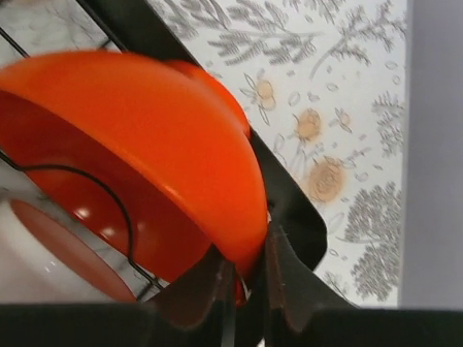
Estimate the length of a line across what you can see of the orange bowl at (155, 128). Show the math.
Actual size ≈ 8.0 cm
Opposite edges: (37, 57), (262, 242)
Size in pixels = √((262 - 37)² + (242 - 57)²) = 291 px
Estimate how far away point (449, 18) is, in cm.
29.6
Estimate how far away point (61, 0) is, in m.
0.18
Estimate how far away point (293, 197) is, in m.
0.17
